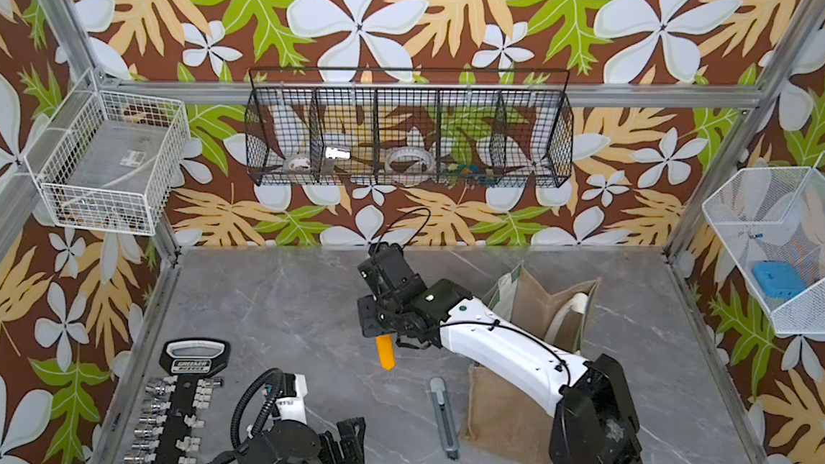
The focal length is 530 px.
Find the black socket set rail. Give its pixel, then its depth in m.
(164, 432), 0.933 m
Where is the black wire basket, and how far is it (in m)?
(449, 128), 0.982 m
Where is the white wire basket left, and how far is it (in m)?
(106, 160), 0.861 m
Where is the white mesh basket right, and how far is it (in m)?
(819, 257), 0.831 m
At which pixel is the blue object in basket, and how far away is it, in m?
(776, 279), 0.824 m
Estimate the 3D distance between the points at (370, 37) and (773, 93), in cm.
71.6
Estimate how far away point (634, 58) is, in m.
0.91
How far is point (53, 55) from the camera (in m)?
0.85
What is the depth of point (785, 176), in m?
0.91
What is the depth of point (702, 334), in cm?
113.1
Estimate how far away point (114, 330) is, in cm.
103.7
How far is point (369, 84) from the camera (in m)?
0.93
